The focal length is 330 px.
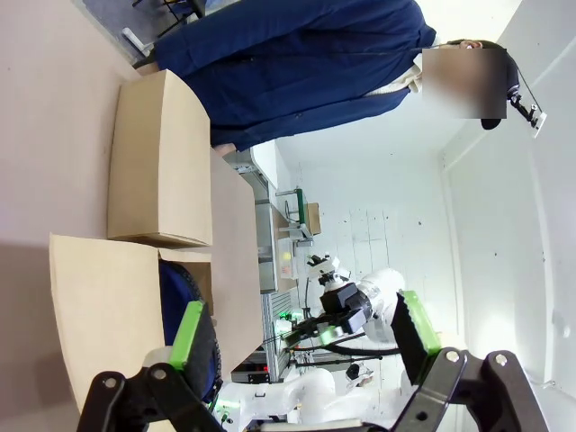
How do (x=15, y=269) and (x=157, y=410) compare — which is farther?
(x=15, y=269)

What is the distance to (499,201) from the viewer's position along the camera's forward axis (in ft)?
7.998

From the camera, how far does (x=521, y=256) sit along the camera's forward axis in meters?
2.110

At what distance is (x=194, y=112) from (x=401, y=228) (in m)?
3.392

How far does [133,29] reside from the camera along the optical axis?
4.907 feet

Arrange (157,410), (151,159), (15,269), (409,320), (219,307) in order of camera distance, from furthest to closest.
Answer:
(219,307) → (151,159) → (15,269) → (409,320) → (157,410)

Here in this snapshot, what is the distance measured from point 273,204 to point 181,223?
1.683 m

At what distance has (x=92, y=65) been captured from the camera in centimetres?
35.9

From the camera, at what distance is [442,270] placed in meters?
3.373

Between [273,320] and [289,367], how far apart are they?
0.552 meters

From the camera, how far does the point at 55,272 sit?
0.184 m

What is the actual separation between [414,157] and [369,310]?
11.564 feet

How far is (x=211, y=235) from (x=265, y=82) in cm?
39.9

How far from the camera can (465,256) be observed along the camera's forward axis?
3139 mm

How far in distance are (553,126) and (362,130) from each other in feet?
6.439

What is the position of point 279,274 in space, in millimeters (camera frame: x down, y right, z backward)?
(345, -55, -2099)

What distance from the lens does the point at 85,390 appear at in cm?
18.2

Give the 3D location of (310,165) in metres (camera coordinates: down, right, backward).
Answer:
(-0.678, 0.269, -3.928)

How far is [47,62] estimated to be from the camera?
10.80 inches

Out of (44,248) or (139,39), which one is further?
(139,39)

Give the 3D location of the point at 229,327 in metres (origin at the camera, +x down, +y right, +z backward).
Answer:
(0.283, -0.155, -0.830)

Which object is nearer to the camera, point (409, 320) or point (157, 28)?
point (409, 320)

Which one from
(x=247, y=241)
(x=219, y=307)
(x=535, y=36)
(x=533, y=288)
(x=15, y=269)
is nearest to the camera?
(x=15, y=269)
